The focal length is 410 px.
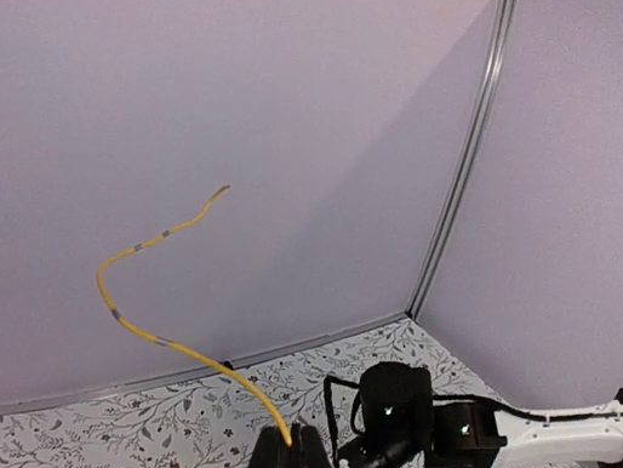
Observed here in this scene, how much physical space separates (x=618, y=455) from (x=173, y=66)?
2.445 ft

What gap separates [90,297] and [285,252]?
363 mm

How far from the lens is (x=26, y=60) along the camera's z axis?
1.260ft

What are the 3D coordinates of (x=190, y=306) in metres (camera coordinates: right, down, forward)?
(-0.214, 0.129, 0.706)

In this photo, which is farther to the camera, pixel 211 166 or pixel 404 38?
pixel 404 38

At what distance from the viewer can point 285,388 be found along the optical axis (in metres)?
0.780

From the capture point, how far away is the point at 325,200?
77.2 centimetres

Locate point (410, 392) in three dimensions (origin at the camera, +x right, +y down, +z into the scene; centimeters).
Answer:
(9.2, 14.5, 35.4)

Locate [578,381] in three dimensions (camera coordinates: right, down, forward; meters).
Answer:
(0.602, 0.326, 0.756)

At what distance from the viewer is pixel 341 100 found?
2.245 ft

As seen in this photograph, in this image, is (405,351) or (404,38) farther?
(405,351)

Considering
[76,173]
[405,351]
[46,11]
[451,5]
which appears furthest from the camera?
[405,351]

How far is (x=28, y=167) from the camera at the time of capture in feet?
1.460

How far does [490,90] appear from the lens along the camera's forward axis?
0.880m

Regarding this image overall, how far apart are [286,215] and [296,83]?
0.234 meters

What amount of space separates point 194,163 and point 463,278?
29.14 inches

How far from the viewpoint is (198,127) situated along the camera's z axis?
0.565 m

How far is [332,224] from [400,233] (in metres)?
0.221

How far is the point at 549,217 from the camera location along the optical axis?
2.662 ft

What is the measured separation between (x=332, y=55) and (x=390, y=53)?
0.133 m

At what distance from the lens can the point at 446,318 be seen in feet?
3.504

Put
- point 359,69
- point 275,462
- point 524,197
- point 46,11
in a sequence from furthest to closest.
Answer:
point 524,197 > point 359,69 > point 46,11 > point 275,462

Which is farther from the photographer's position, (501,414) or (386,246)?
(386,246)
